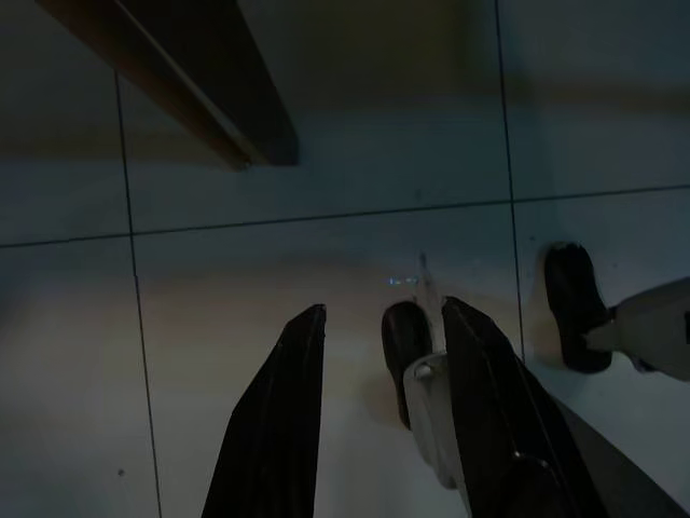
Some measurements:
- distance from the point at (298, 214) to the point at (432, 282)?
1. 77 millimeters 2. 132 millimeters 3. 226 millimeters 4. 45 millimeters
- 3
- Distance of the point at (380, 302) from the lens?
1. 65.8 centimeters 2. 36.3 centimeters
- 1
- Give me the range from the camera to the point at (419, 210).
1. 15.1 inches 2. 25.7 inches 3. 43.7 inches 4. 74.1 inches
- 2
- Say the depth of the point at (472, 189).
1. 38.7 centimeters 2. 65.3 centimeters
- 2
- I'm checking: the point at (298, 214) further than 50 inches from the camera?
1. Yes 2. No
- 2
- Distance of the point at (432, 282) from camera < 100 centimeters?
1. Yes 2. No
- 1
